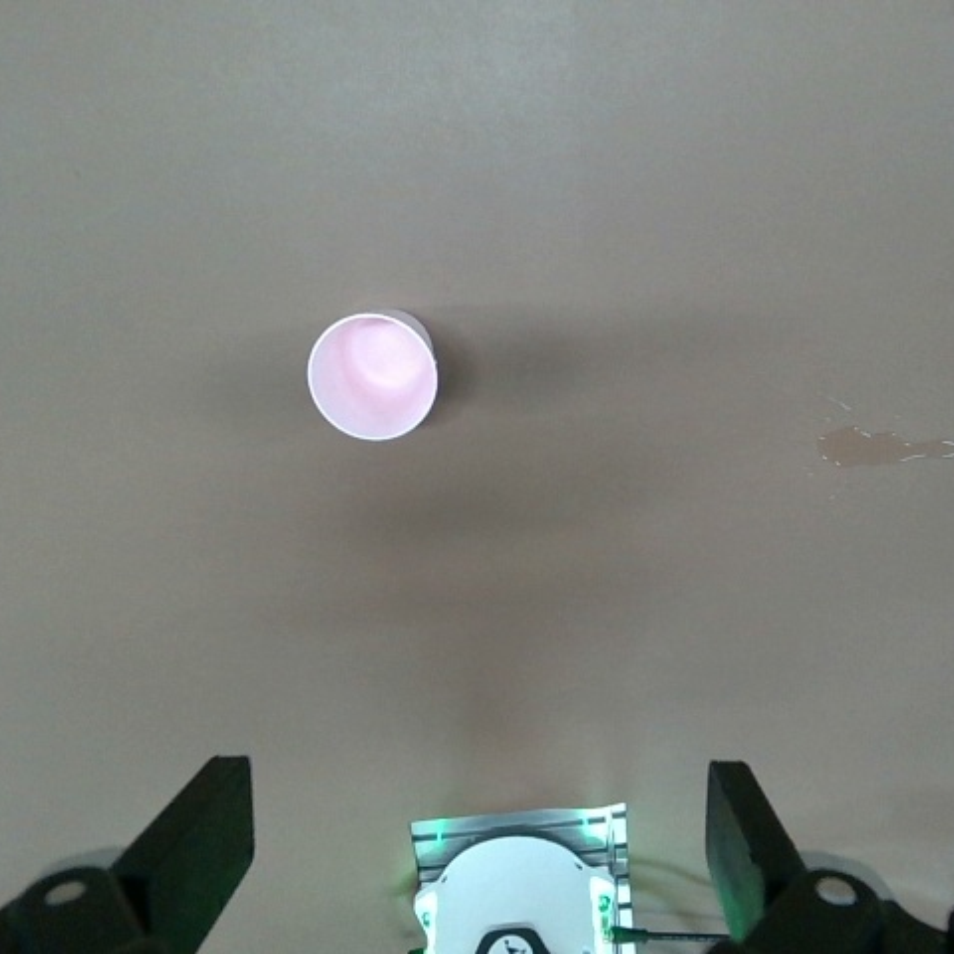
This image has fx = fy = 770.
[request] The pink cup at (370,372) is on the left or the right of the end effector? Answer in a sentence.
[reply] To grasp the pink cup at (370,372), the jaws have to slide left.
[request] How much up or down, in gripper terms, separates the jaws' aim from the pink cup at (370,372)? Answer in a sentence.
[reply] The gripper-frame vertical offset from the gripper line to the pink cup at (370,372) comes out to 10.7 cm up.
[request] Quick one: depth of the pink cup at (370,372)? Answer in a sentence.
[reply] The camera sees the pink cup at (370,372) at a depth of 52.9 cm.
